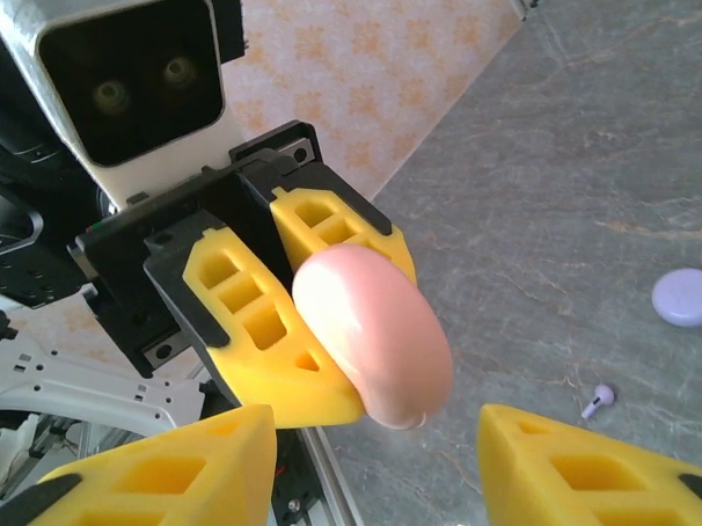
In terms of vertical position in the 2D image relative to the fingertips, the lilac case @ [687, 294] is further up.
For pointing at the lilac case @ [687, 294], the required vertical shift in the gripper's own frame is down.
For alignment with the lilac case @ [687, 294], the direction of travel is right.
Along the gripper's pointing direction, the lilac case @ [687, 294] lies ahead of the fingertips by 240 mm.
